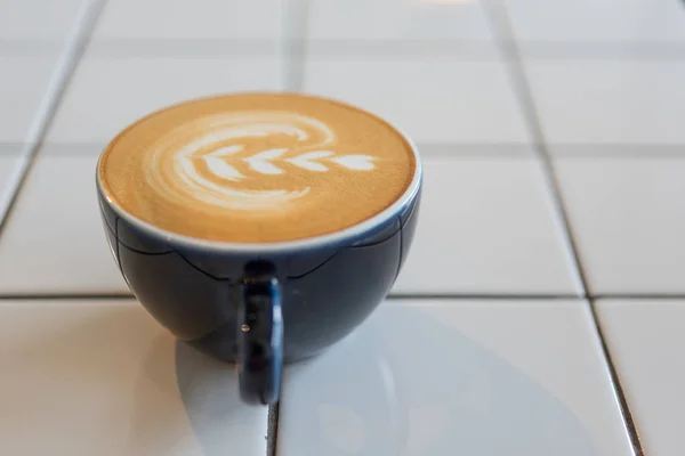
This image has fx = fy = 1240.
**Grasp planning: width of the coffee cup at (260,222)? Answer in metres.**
Approximately 0.097 m.

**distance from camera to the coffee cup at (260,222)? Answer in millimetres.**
Maybe 372 mm.

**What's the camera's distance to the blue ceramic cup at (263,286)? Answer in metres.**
I'd say 0.358 m.

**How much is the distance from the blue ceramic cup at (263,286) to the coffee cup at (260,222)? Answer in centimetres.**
About 2.4 cm apart.

